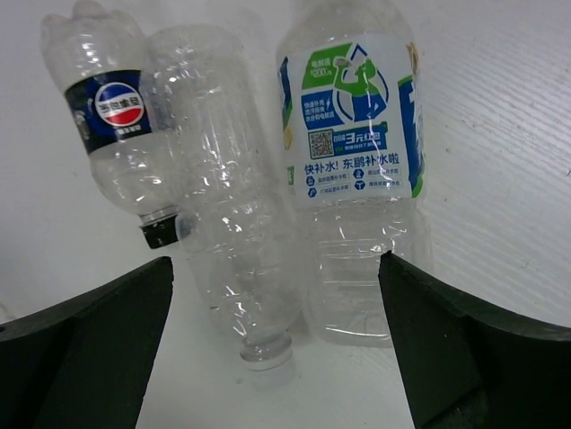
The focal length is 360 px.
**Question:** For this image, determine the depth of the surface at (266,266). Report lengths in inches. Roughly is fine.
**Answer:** 10 inches.

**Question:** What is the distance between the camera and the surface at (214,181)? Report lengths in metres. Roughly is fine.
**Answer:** 0.23 metres.

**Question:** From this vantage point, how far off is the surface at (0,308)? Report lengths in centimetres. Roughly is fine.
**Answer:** 35 centimetres.

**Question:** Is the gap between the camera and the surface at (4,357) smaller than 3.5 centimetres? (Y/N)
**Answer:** N.

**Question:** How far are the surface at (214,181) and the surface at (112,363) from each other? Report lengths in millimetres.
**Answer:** 147 millimetres.

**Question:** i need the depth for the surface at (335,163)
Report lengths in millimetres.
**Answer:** 155 millimetres.

